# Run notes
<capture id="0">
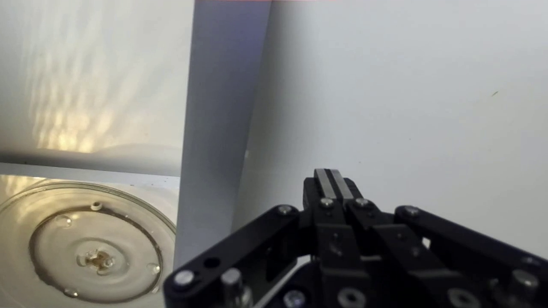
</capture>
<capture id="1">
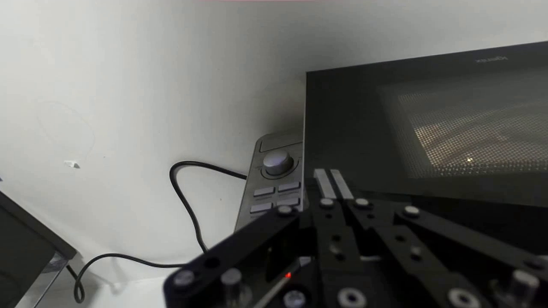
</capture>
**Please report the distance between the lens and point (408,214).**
11.6 centimetres.

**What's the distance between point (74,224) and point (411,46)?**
66.6 centimetres.

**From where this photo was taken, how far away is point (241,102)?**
38.0 centimetres.

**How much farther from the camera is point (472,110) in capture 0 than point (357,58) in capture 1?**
7.0 centimetres.

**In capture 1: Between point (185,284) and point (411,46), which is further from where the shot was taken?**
Point (411,46).

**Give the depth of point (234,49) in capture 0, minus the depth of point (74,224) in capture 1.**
-48.6 centimetres.

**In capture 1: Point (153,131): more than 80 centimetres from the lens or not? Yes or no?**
No.

